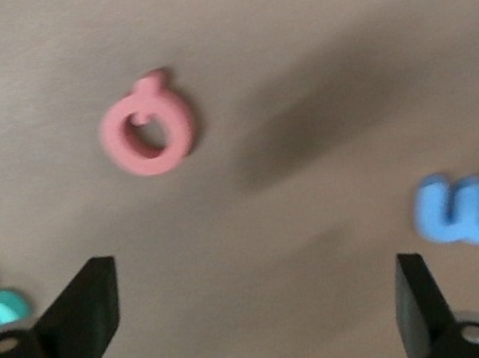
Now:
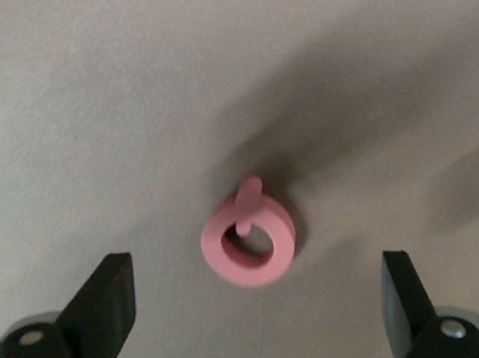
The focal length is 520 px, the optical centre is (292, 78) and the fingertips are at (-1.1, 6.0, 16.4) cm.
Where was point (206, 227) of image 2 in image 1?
[108, 116]
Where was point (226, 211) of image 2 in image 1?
[128, 101]
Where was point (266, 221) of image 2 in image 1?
[166, 114]
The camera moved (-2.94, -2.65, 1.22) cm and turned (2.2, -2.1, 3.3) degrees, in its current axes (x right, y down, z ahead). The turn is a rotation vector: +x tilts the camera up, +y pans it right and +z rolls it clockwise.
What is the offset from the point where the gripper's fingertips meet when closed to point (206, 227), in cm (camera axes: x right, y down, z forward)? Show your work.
In image 1: (108, 116)
Lens distortion: small
Corrected for the turn = (108, 116) rotated by (-2.2, 2.1, -3.3) degrees = (132, 145)
Shift in y = 145 − 227 = -82 px
Pixels from centre = 145 − 78 = 67 px
Depth = (focal length × move down − pixels from centre × move ahead) / shift = (520 × (-2.65) − 67 × 1.22) / (-82) = (-1378 − 81.74) / (-82) = -1459.74 / (-82) = 17.8 cm
Right of the camera = (x − centre x) × depth / focal length = (206 − 292) × 17.8 / 520 = -2.9 cm
Down from the camera = (y − centre y) × depth / focal length = (227 − 78) × 17.8 / 520 = 5.1 cm
From the fingertips = (right, down, depth) − fingertips = (-2.9, 5.1, 17.8) − (-1.1, 6.0, 16.4) = (-1.8, -0.9, 1.4) cm
Is that point where the fingertips would close? no
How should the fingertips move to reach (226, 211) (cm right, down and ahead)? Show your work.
In image 1: (128, 101)
Lens distortion: small
Corrected for the turn = (128, 101) rotated by (-2.2, 2.1, -3.3) degrees = (150, 129)
Shift in y = 129 − 211 = -82 px
Pixels from centre = 129 − 78 = 51 px
Depth = (focal length × move down − pixels from centre × move ahead) / shift = (520 × (-2.65) − 51 × 1.22) / (-82) = (-1378 − 62.22) / (-82) = -1440.22 / (-82) = 17.6 cm
Right of the camera = (x − centre x) × depth / focal length = (226 − 292) × 17.6 / 520 = -2.2 cm
Down from the camera = (y − centre y) × depth / focal length = (211 − 78) × 17.6 / 520 = 4.5 cm
From the fingertips = (right, down, depth) − fingertips = (-2.2, 4.5, 17.6) − (-1.1, 6.0, 16.4) = (-1.1, -1.5, 1.2) cm
Is that point where the fingertips would close? maybe
